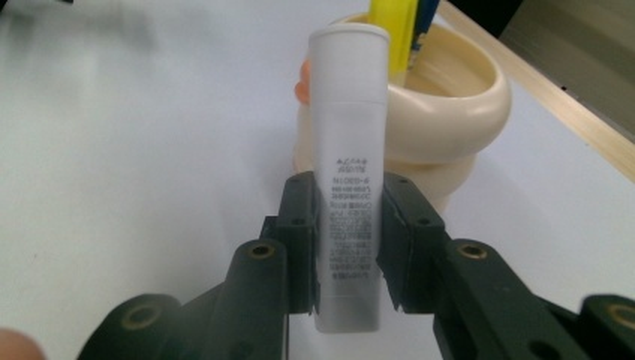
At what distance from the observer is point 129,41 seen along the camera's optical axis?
0.308 metres

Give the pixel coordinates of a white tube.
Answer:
[349,173]

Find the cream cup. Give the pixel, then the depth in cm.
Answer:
[450,113], 13.2 cm

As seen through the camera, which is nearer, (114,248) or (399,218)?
(399,218)

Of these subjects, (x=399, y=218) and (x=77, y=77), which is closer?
(x=399, y=218)

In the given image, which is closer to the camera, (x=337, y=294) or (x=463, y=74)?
(x=337, y=294)

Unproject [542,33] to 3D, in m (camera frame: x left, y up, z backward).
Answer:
(-0.923, 0.594, -1.319)

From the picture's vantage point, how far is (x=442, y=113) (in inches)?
5.17

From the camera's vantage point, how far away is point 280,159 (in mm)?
230

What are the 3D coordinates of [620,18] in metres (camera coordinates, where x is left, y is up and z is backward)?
(-1.016, 0.537, -1.088)

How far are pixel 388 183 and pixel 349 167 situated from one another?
13mm

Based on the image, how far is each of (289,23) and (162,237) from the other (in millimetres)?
296

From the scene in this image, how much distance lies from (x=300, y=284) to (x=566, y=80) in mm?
1608

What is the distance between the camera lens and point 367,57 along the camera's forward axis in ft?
0.259

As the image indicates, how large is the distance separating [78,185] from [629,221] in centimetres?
37.6

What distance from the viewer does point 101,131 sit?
0.225 meters

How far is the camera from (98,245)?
0.558 feet

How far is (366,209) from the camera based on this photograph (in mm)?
80

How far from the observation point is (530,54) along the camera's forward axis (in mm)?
1379
